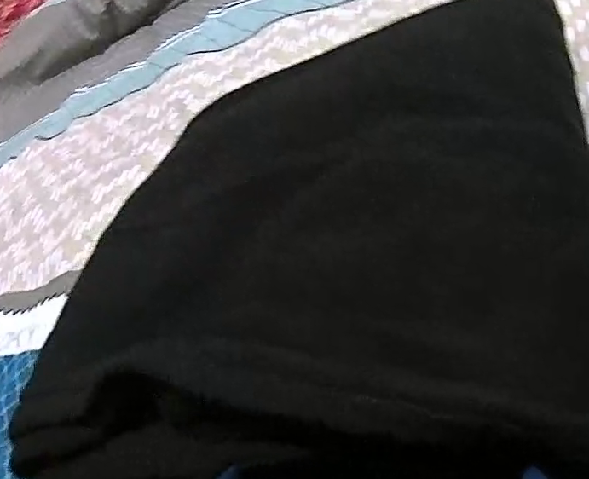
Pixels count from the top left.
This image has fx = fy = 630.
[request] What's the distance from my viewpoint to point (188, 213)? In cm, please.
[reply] Approximately 24.5 centimetres
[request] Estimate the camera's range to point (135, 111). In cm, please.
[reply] Approximately 56.8 centimetres
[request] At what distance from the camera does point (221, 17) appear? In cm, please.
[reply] Approximately 62.7 centimetres
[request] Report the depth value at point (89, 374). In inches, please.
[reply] Approximately 7.6 inches
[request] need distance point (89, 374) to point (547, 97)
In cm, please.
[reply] Approximately 18.1 centimetres
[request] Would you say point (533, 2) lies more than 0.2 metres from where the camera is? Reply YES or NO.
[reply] YES
